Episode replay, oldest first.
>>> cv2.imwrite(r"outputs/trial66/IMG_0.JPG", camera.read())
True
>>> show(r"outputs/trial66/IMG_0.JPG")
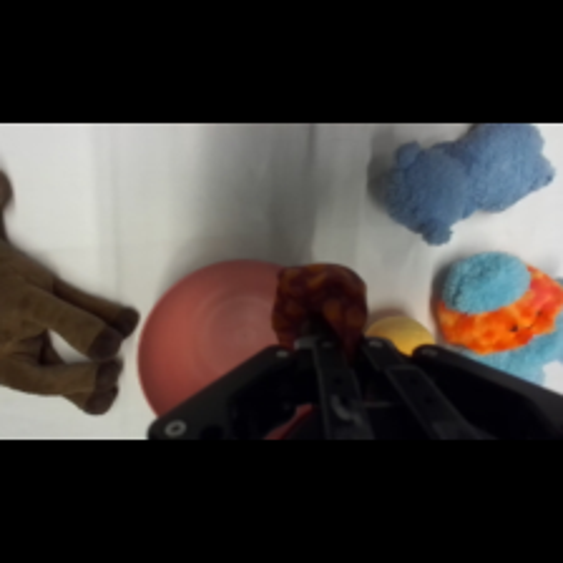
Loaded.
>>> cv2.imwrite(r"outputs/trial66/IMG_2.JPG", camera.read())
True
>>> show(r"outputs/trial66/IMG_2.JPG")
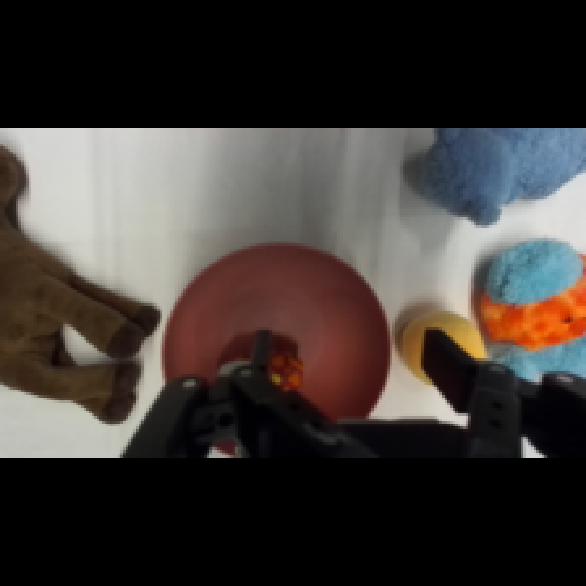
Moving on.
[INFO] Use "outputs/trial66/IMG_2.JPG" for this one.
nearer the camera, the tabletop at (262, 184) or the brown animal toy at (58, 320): the brown animal toy
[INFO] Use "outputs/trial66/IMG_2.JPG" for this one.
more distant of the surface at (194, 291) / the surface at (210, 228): the surface at (210, 228)
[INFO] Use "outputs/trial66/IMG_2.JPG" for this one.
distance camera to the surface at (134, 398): 29 cm
